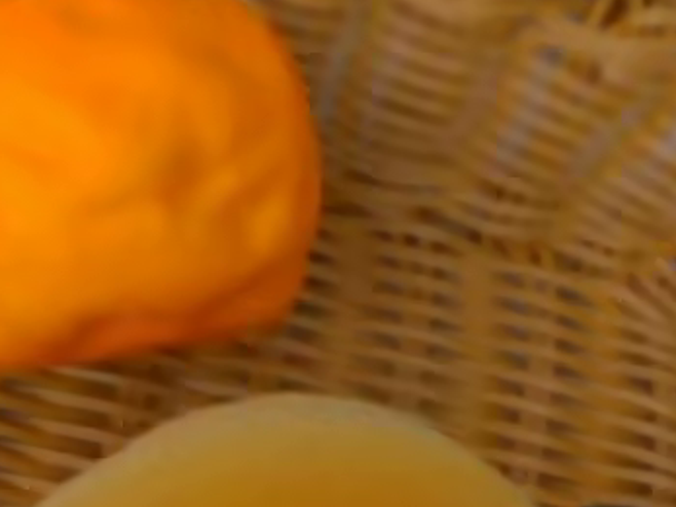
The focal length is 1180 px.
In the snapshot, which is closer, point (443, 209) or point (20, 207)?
point (20, 207)

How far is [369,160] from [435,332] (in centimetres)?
3.6

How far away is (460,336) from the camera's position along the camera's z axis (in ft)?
0.768

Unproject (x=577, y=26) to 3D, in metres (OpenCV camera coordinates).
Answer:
(0.039, -0.037, 0.201)

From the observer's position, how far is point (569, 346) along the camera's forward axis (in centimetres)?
23.9

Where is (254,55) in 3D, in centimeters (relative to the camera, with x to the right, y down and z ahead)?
(-1.2, -2.8, 16.9)

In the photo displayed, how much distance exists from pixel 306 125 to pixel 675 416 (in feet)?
0.355

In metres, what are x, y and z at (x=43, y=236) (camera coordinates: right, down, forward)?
(-0.039, -0.002, 0.153)

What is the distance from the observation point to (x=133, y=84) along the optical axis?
157 millimetres

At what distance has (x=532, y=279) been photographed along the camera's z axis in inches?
9.44

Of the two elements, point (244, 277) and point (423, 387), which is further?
point (423, 387)

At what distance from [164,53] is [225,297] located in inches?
1.38

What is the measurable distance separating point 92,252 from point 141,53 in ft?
0.091

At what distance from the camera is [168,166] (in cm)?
15.7

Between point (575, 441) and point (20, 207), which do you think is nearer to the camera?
point (20, 207)

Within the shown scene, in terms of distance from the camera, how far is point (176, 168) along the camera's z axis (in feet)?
0.518

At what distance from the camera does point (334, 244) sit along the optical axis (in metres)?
0.233

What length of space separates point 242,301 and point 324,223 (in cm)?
6.4

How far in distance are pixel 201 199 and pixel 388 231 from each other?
8.1 centimetres

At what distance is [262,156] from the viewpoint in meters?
0.165

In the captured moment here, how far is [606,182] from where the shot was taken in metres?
0.230
